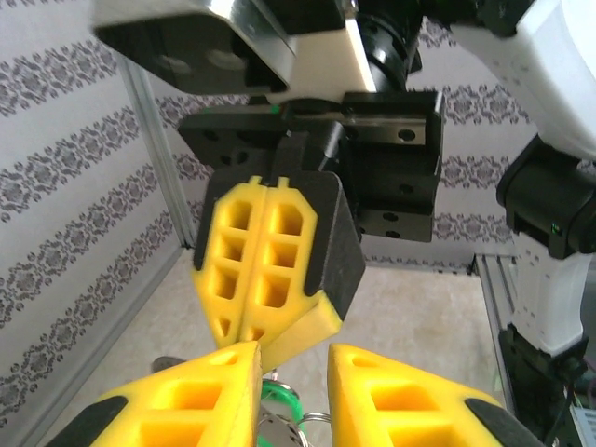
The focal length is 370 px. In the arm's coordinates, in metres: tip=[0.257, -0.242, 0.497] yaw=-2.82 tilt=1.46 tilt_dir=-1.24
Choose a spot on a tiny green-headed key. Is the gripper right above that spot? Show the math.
Tiny green-headed key: at (277, 399)
Where the gripper would land: below the image
Gap right in the image ≈ -0.011 m
Gap up in the image ≈ 0.018 m
Image right, in the arm's axes = (cos(yaw), sin(yaw)) = (cos(-2.82), sin(-2.82)) = (-0.949, -0.316)
Image up, in the arm's axes = (-sin(yaw), cos(yaw)) = (0.316, -0.949)
Move = gap right × image right + gap up × image up = -0.011 × (-0.949, -0.316) + 0.018 × (0.316, -0.949) = (0.016, -0.014) m
New position = tip + move = (0.257, -0.242) + (0.016, -0.014) = (0.273, -0.256) m
Length of the move = √(0.016² + (-0.014)²) = 0.021 m
Lined up (within 0.02 m)? 0.021 ≥ 0.02, so no
